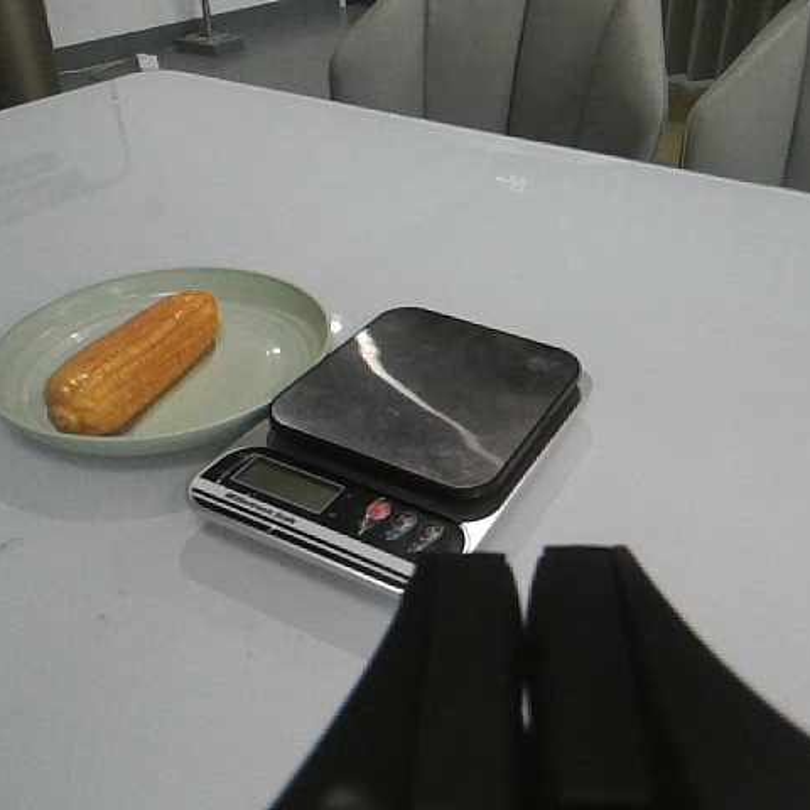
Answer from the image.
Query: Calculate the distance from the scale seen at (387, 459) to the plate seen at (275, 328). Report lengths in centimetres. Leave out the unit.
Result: 19.7
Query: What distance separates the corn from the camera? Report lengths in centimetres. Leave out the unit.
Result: 45.0
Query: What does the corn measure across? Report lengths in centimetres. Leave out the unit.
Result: 4.4
